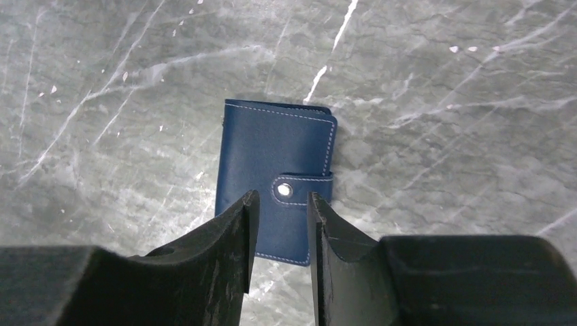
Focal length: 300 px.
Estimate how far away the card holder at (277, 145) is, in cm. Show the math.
Physical span ≈ 10.9 cm
Edges: (268, 258), (282, 103)
Span in the image = sqrt((282 - 268)^2 + (258 - 103)^2) = 156 px
Depth = focal length * physical span / span in the image = 300 * 10.9 / 156 = 21.0 cm
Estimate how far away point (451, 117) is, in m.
0.19
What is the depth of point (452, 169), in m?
0.19
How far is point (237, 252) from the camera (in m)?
0.10
